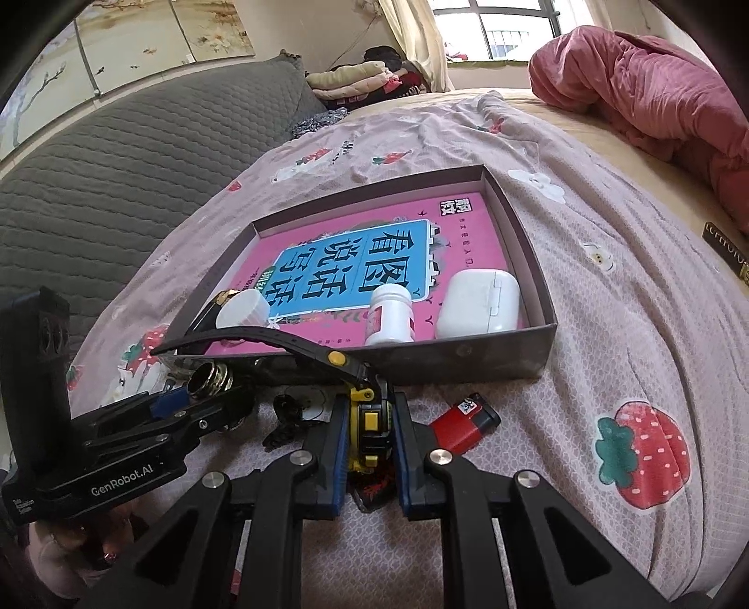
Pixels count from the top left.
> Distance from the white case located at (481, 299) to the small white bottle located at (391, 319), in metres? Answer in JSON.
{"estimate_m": 0.05}
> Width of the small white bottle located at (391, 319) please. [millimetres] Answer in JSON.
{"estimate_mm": 25}
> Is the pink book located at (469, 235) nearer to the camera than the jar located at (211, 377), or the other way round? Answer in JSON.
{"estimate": "jar"}
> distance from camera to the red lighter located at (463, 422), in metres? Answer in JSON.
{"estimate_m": 0.13}
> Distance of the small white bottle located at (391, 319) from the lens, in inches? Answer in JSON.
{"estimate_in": 6}
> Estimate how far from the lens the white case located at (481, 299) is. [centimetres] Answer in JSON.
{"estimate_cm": 14}
